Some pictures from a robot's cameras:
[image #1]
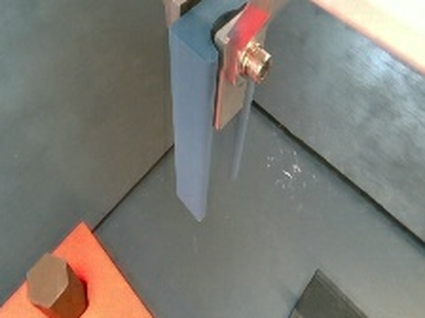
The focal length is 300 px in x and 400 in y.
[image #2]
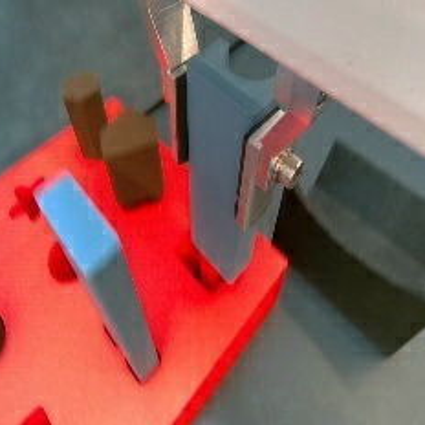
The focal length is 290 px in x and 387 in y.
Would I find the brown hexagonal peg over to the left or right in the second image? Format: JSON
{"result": "left"}

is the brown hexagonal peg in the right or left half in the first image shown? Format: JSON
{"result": "left"}

